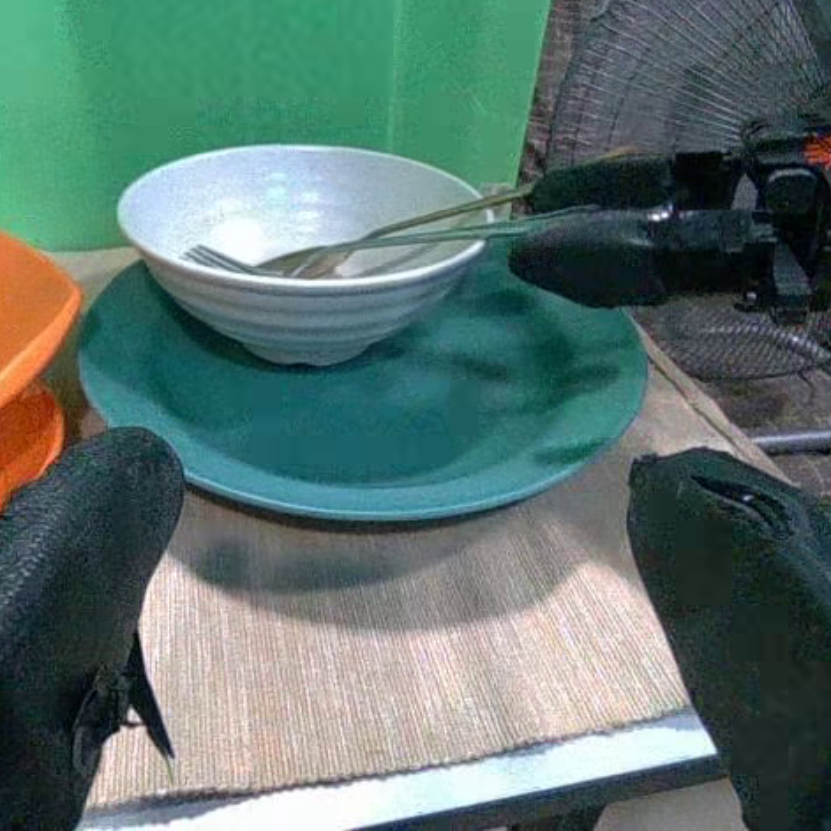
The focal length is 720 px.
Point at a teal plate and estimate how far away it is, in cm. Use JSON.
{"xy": [464, 415], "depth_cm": 28.2}
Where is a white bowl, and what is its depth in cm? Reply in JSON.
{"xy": [256, 203], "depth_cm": 35.0}
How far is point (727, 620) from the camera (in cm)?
7.7
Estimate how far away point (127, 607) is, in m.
0.081
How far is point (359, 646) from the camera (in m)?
0.206
